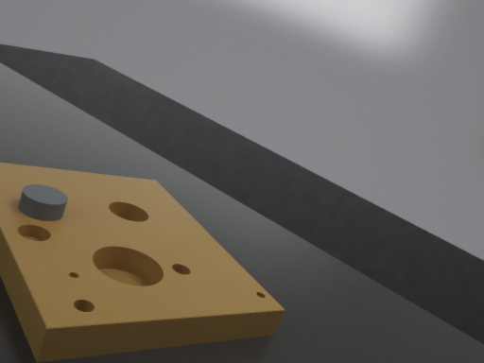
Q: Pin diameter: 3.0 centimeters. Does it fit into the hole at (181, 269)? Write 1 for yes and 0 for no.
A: 0
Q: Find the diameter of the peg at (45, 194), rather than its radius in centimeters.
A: 3.2
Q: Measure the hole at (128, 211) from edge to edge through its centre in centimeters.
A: 3.5
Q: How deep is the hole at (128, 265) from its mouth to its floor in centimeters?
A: 1.9
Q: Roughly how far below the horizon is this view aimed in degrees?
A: 16
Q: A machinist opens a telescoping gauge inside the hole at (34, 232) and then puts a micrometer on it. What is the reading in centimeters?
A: 2.2
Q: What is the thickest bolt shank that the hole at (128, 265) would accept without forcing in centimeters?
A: 5.0
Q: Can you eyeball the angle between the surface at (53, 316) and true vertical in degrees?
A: 90
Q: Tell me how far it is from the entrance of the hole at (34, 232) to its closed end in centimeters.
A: 1.0
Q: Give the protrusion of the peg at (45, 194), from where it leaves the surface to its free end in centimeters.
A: 1.4
